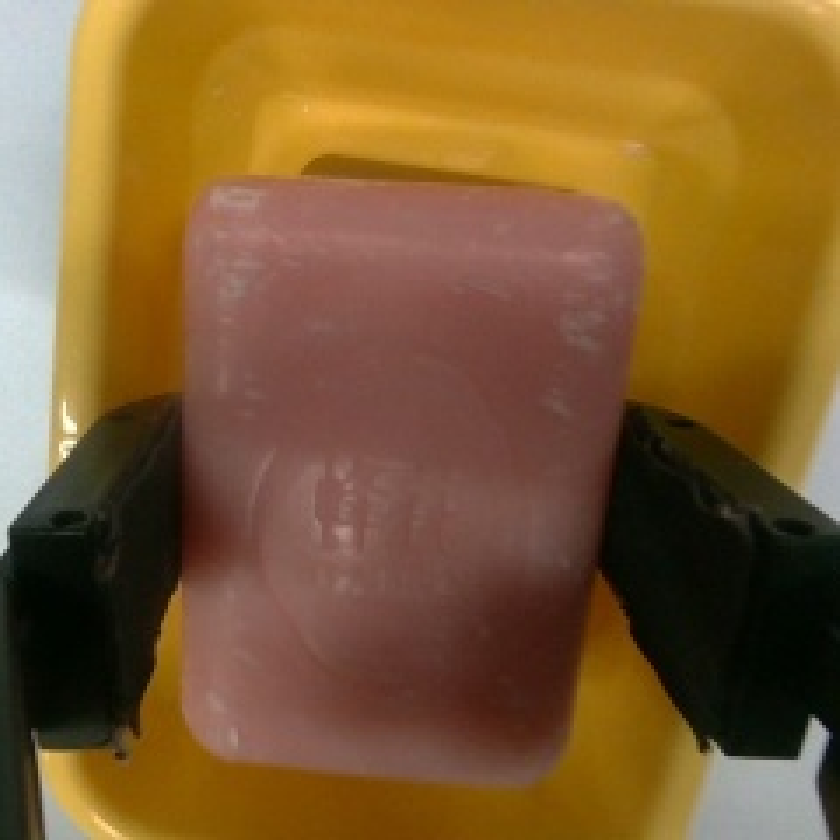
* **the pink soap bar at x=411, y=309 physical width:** 1.7 inches
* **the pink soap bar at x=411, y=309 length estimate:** 2.5 inches
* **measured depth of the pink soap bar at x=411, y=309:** 2.8 inches
